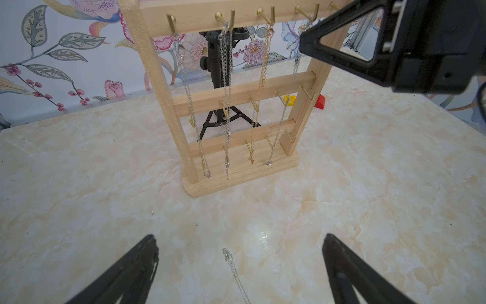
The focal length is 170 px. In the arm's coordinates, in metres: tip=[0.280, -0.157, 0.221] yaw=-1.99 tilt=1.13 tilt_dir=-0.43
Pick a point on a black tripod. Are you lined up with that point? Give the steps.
Black tripod: at (210, 63)
Spot straight below the gripper: (236, 272)
Offset right in the image ≈ -0.051 m
Offset up in the image ≈ 0.269 m
Image right, in the arm's axes = (cos(yaw), sin(yaw)) = (cos(-1.99), sin(-1.99)) = (-0.407, -0.913)
Image up, in the arm's axes = (-sin(yaw), cos(yaw)) = (0.913, -0.407)
Move = offset right × image right + offset up × image up = -0.051 × (-0.407, -0.913) + 0.269 × (0.913, -0.407) = (0.266, -0.063) m
Goal = tip + move = (0.280, -0.157) + (0.266, -0.063) = (0.546, -0.220) m
Distance to move = √(0.266² + (-0.063)²) = 0.273 m
Lined up (within 0.02 m)? 0.273 ≥ 0.02, so no
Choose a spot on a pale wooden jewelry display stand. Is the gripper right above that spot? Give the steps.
Pale wooden jewelry display stand: at (144, 14)
Spot straight below the gripper: (236, 272)
Offset right in the image ≈ -0.077 m
Offset up in the image ≈ 0.141 m
Image right, in the arm's axes = (cos(yaw), sin(yaw)) = (cos(-1.99), sin(-1.99)) = (-0.407, -0.913)
Image up, in the arm's axes = (-sin(yaw), cos(yaw)) = (0.913, -0.407)
Move = offset right × image right + offset up × image up = -0.077 × (-0.407, -0.913) + 0.141 × (0.913, -0.407) = (0.160, 0.013) m
Goal = tip + move = (0.280, -0.157) + (0.160, 0.013) = (0.440, -0.144) m
Distance to move = √(0.160² + 0.013²) = 0.161 m
Lined up (within 0.02 m)? 0.161 ≥ 0.02, so no
